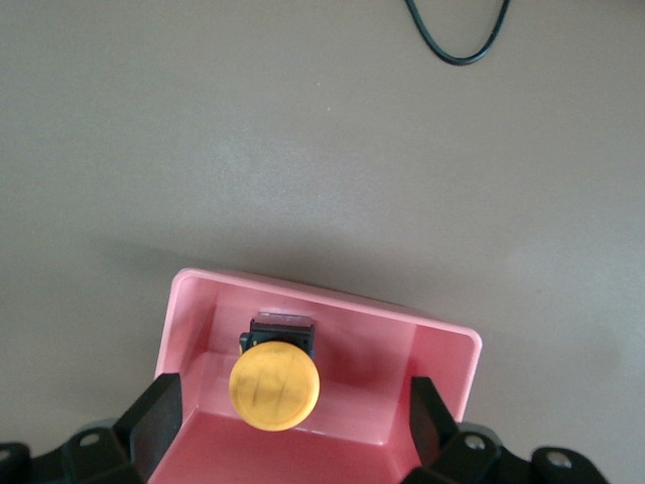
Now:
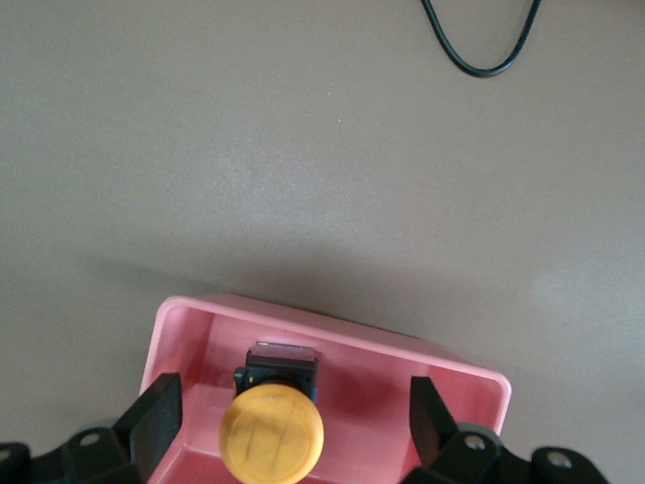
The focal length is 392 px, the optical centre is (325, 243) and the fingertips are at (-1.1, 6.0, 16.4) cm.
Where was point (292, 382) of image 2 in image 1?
[291, 341]
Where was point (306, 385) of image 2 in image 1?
[304, 346]
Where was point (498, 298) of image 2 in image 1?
[477, 269]
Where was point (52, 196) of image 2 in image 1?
[67, 184]
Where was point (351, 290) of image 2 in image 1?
[344, 264]
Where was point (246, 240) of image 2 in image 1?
[246, 221]
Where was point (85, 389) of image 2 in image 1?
[105, 361]
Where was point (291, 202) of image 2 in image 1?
[287, 185]
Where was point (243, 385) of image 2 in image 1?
[248, 347]
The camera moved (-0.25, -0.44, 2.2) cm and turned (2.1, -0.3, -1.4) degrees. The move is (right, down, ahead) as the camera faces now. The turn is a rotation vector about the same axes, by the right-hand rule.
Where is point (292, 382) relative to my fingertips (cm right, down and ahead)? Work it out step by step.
Match in image 1: (291, 341)
Lens distortion: small
Without the rotation = (291, 341) rotated by (-2.1, 0.3, 1.4) degrees = (290, 356)
Parallax in y = 356 - 382 = -26 px
Pixels from centre = 356 - 243 = 113 px
Depth = (focal length * move down - pixels from centre * move ahead) / parallax = (392 * (-0.44) - 113 * 2.2) / (-26) = (-172.48 - 248.6) / (-26) = -421.08 / (-26) = 16.2 cm
Right of the camera = (x - centre x) * depth / focal length = (292 - 325) * 16.2 / 392 = -1.4 cm
Down from the camera = (y - centre y) * depth / focal length = (382 - 243) * 16.2 / 392 = 5.7 cm
From the fingertips = (right, down, depth) - fingertips = (-1.4, 5.7, 16.2) - (-1.1, 6.0, 16.4) = (-0.3, -0.3, -0.2) cm
Between the fingers? yes
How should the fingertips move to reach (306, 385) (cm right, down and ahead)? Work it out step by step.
Match in image 1: (304, 346)
Lens distortion: small
Without the rotation = (304, 346) rotated by (-2.1, 0.3, 1.4) degrees = (303, 361)
Parallax in y = 361 - 385 = -24 px
Pixels from centre = 361 - 243 = 118 px
Depth = (focal length * move down - pixels from centre * move ahead) / parallax = (392 * (-0.44) - 118 * 2.2) / (-24) = (-172.48 - 259.6) / (-24) = -432.08 / (-24) = 18.0 cm
Right of the camera = (x - centre x) * depth / focal length = (306 - 325) * 18.0 / 392 = -0.9 cm
Down from the camera = (y - centre y) * depth / focal length = (385 - 243) * 18.0 / 392 = 6.5 cm
From the fingertips = (right, down, depth) - fingertips = (-0.9, 6.5, 18.0) - (-1.1, 6.0, 16.4) = (0.2, 0.5, 1.6) cm
Between the fingers? no
